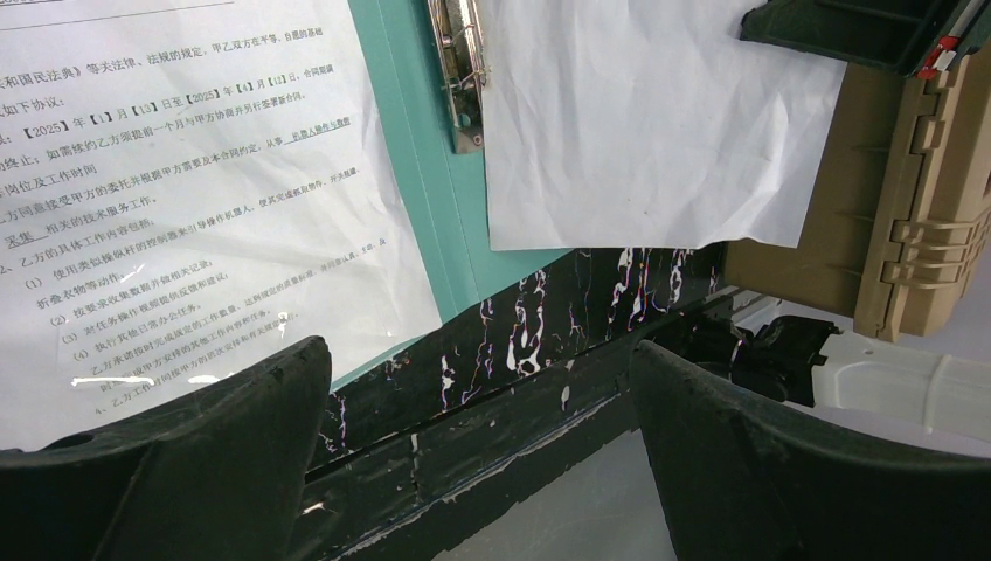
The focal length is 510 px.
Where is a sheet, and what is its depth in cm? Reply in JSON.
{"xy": [658, 119], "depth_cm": 30.8}
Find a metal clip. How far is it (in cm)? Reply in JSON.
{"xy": [465, 41], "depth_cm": 28.9}
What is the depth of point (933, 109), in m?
0.422
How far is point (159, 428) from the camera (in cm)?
7.9
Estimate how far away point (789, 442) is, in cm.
7.4
